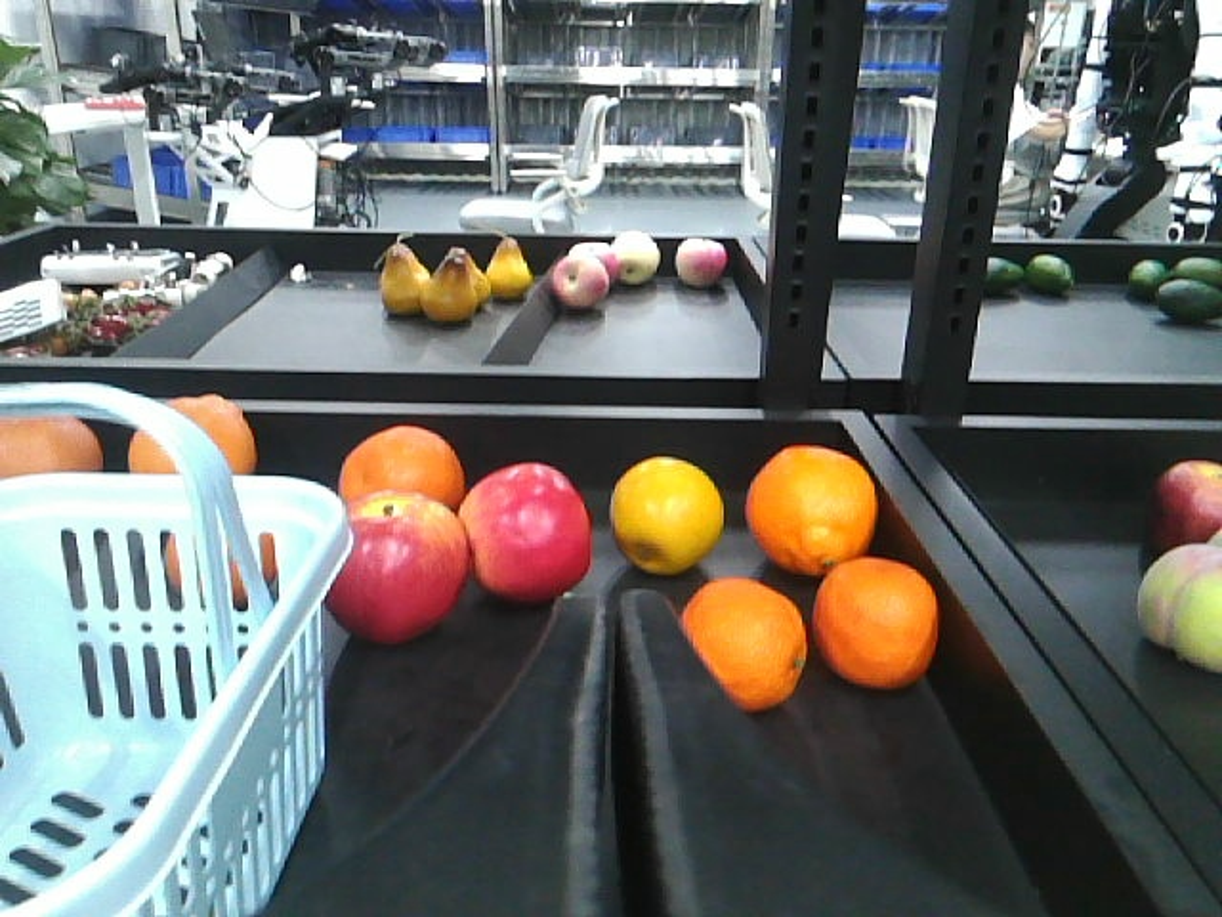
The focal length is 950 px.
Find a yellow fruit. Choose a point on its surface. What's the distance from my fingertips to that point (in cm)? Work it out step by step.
Where the fingertips would meet: at (622, 671), depth ≈ 12.0 cm
Yellow fruit: at (667, 512), depth ≈ 67.8 cm
Ahead = object depth − fingertip depth = 67.8 − 12.0 = 55.8 cm
Right of the fingertips ≈ 3.3 cm
Down from the fingertips ≈ 2.6 cm
Straight-line distance = √(ahead² + right² + down²) = √(55.8² + 3.3² + 2.6²) = 56.0 cm
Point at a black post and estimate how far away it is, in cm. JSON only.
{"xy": [806, 191], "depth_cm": 78.0}
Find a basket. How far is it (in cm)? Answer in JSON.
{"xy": [193, 493], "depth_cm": 31.8}
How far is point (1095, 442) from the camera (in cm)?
81.7
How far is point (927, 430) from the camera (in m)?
0.815
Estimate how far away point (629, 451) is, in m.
0.834
